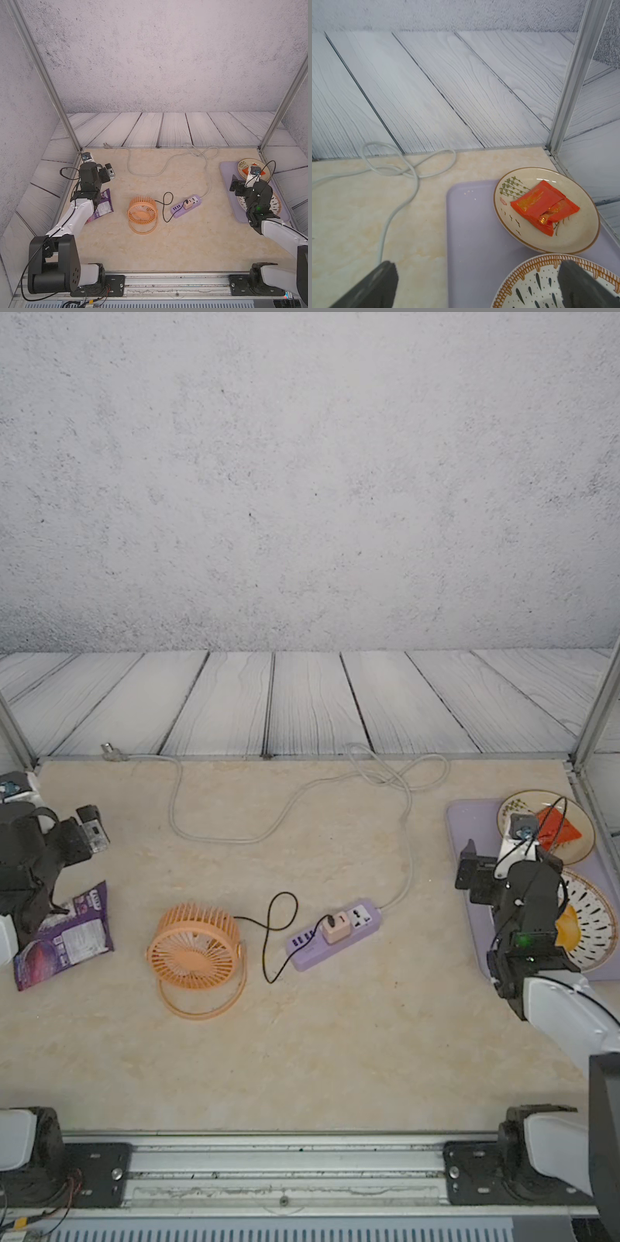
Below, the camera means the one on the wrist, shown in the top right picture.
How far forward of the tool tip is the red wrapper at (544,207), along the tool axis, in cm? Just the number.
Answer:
17.0
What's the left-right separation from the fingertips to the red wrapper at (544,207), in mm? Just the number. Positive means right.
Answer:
+113
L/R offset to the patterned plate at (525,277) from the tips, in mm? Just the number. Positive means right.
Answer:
+57
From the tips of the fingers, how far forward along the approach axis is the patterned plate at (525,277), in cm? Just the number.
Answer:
6.9
